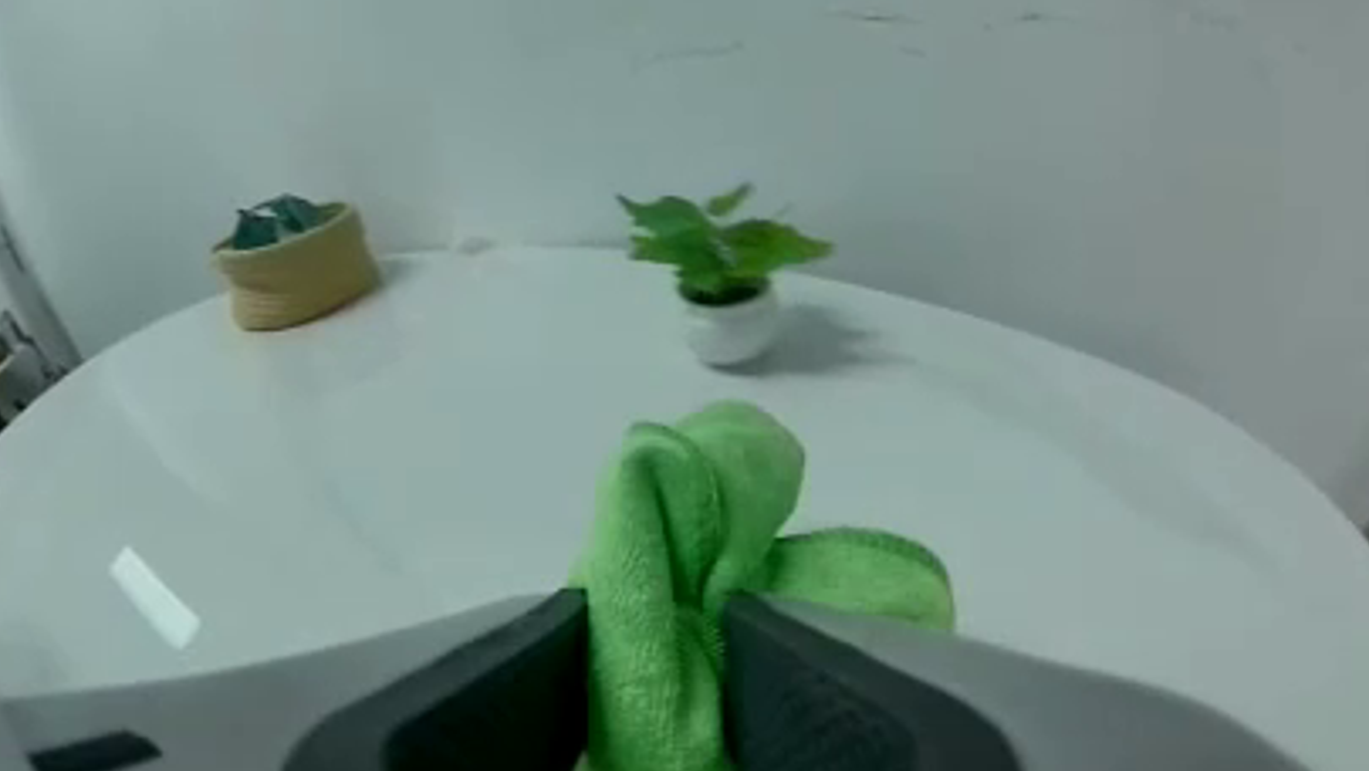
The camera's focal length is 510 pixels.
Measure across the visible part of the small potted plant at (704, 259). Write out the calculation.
Actual size ≈ 10.9 cm
Endpoints: (619, 199), (776, 310)
Size in the image = √((776 − 619)² + (310 − 199)²) = 192 px
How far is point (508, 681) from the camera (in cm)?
7.2
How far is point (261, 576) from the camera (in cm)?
20.2
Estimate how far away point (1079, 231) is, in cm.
32.6
